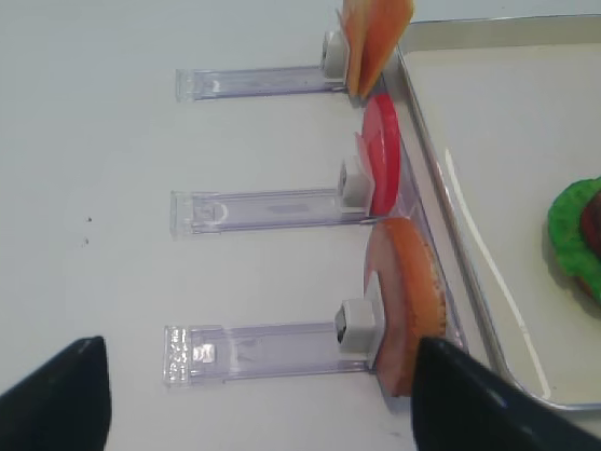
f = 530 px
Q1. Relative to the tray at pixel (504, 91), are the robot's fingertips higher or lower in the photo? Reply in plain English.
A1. The robot's fingertips are lower in the photo.

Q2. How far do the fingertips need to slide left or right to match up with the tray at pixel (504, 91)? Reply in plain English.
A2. 8.7 inches to the right, more or less.

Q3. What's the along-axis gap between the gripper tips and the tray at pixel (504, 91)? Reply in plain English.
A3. Roughly 14.9 inches.

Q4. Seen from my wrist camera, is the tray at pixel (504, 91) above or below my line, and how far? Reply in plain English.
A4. Just 0.7 inches up.

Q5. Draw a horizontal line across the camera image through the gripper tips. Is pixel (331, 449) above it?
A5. No.

